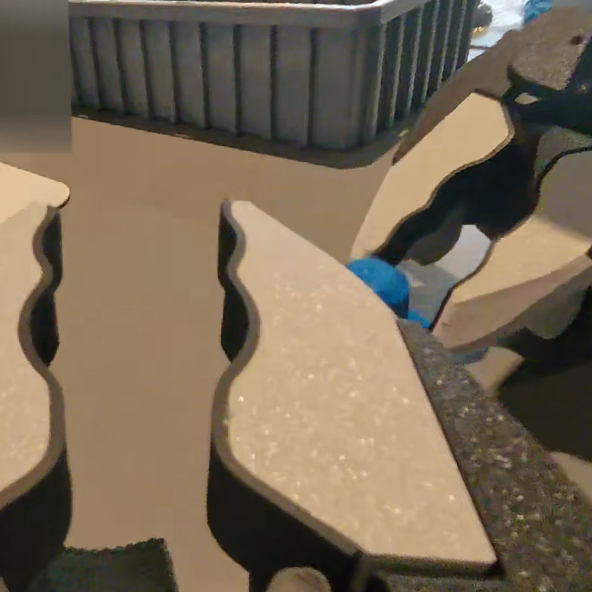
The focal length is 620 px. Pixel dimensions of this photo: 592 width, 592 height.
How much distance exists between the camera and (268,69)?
45.2cm

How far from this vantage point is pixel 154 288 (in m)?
0.315

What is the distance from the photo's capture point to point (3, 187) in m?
0.409

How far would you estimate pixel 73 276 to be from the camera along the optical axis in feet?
1.057

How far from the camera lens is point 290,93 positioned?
1.504 feet

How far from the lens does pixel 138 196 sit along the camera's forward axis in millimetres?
407

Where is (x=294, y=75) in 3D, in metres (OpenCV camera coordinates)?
(-0.006, -0.163, 0.449)

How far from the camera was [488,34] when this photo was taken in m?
0.727

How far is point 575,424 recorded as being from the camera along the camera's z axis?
25.5cm

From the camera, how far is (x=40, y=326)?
0.312 ft

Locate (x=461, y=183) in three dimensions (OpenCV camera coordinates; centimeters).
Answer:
(5.7, -4.4, 25.3)
